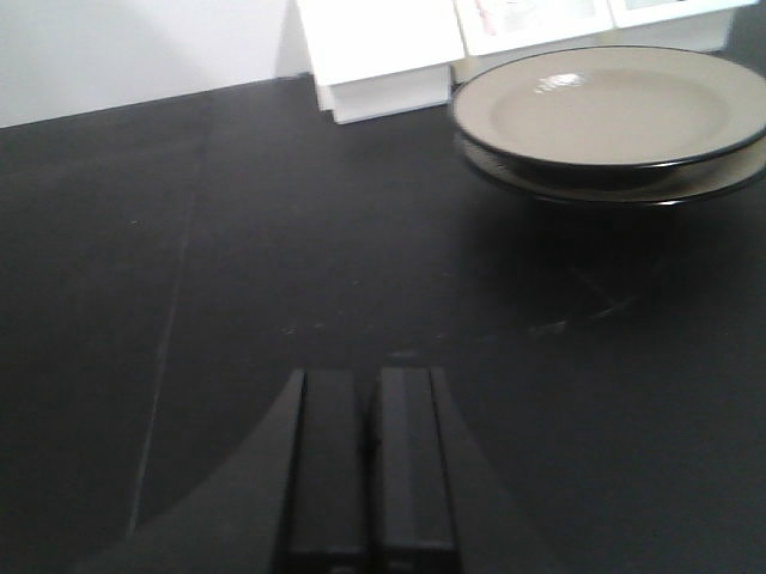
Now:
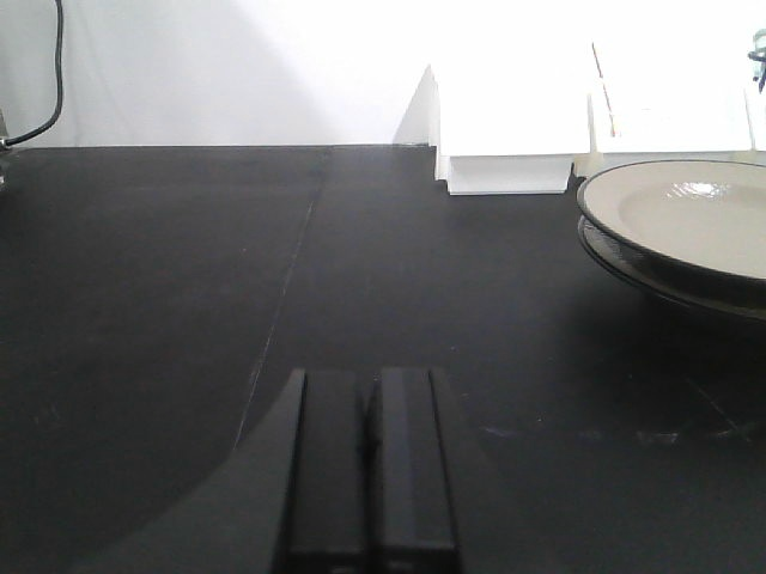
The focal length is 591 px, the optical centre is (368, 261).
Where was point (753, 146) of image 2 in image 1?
[614, 24]
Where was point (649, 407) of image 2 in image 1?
[538, 301]
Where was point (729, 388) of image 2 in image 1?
[607, 268]
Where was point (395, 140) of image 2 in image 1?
[276, 73]
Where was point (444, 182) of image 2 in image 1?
[330, 112]
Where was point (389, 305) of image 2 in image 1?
[289, 252]
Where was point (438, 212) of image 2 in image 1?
[328, 144]
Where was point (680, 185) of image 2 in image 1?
[547, 80]
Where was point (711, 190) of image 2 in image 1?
[576, 79]
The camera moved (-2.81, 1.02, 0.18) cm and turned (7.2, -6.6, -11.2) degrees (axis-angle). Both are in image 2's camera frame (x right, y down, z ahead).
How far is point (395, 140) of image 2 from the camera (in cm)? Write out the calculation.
In image 1: (276, 73)
Lens distortion: small
Corrected for the turn = (276, 73) rotated by (-7.2, 6.6, 11.2) degrees = (376, 146)
Parallax in x = 376 - 395 = -19 px
Pixels from centre = 376 - 368 = 8 px
Depth = (focal length * move right - pixels from centre * move ahead) / parallax = (591 * (-2.81) - 8 * 0.18) / (-19) = (-1660.71 - 1.44) / (-19) = -1662.15 / (-19) = 87.5 cm
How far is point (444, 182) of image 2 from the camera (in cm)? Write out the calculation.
In image 1: (330, 112)
Lens distortion: small
Corrected for the turn = (330, 112) rotated by (-7.2, 6.6, 11.2) degrees = (420, 191)
Parallax in x = 420 - 444 = -24 px
Pixels from centre = 420 - 368 = 52 px
Depth = (focal length * move right - pixels from centre * move ahead) / parallax = (591 * (-2.81) - 52 * 0.18) / (-24) = (-1660.71 - 9.36) / (-24) = -1670.07 / (-24) = 69.6 cm
